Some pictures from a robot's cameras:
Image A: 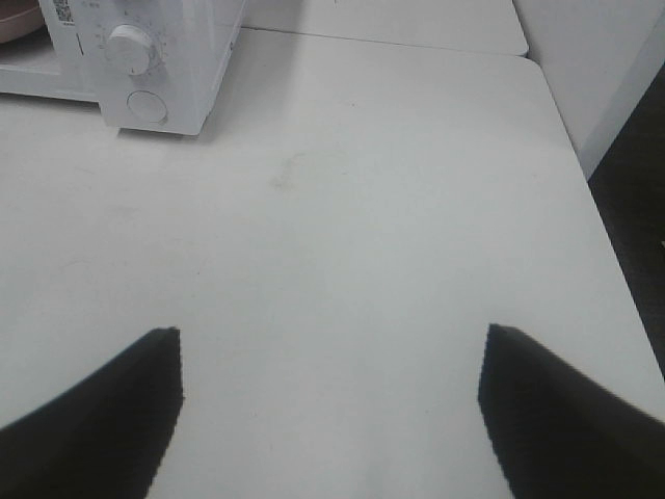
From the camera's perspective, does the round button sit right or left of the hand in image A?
left
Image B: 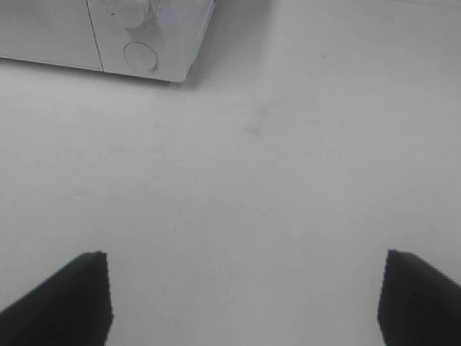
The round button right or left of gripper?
left
